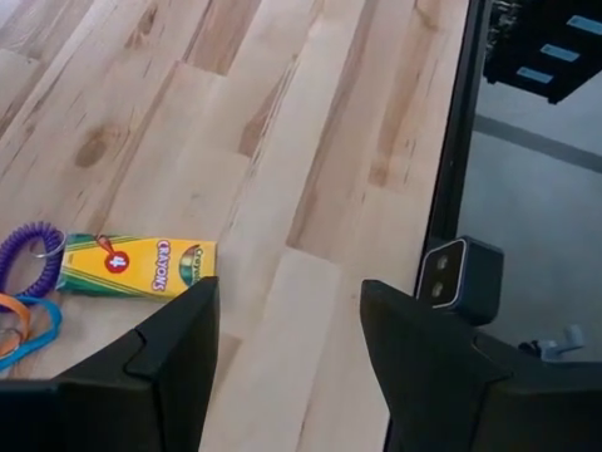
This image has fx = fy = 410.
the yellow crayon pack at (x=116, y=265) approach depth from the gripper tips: 13.8 centimetres
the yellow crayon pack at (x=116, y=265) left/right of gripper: left
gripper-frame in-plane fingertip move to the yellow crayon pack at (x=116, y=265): 9.7 centimetres left, 5.4 centimetres down
